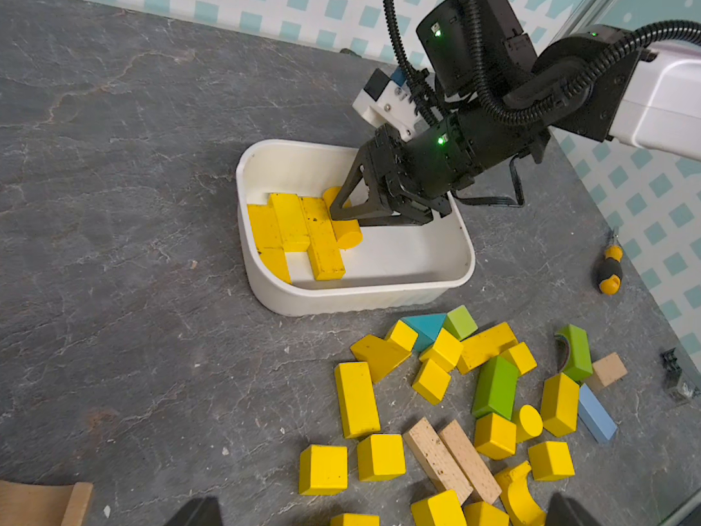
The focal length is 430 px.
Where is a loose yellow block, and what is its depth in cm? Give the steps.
Location: (322, 470)
Edges: (299, 470), (348, 470)
Span in pixels = 348 - 299 = 49 px
Actual span ~ 3.7 cm
Depth = focal length * actual span / span in pixels = 430 * 3.7 / 49 = 32.5 cm
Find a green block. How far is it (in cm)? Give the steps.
Location: (494, 386)
Edges: (492, 413), (502, 356)
Span in pixels = sqrt((502 - 492)**2 + (413 - 356)**2) = 58 px
Actual span ~ 6.1 cm
Depth = focal length * actual span / span in pixels = 430 * 6.1 / 58 = 45.2 cm
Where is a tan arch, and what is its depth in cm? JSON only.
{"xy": [22, 509], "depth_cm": 25.5}
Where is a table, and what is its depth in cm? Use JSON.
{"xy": [22, 172], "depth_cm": 36.4}
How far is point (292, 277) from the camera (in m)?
0.429
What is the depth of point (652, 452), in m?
0.549
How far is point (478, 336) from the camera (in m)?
0.486
